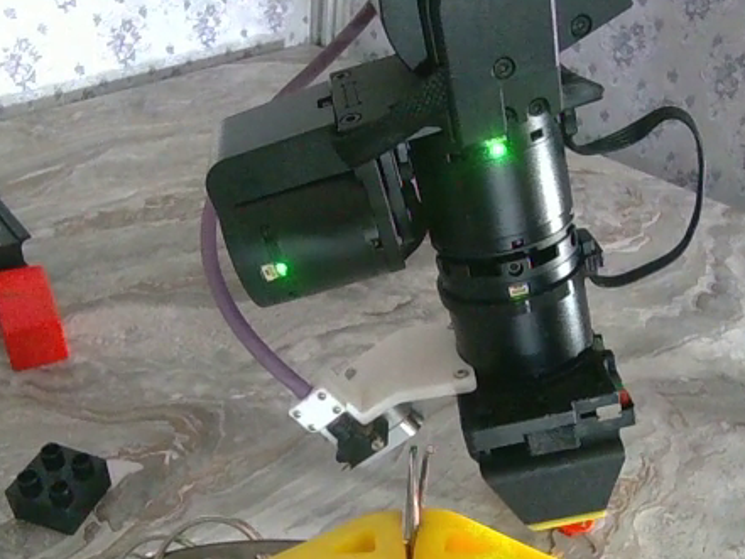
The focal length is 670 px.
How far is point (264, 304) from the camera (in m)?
0.243
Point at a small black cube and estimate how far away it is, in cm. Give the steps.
Pixel: (63, 483)
Opposite edges: (29, 465), (89, 511)
Size in the image = sqrt((89 - 29)^2 + (511 - 465)^2) = 76 px
Real size: about 3.5 cm
Depth = focal length * real size / size in the image = 670 * 3.5 / 76 = 30.9 cm
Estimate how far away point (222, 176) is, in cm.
21.9
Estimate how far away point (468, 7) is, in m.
0.175
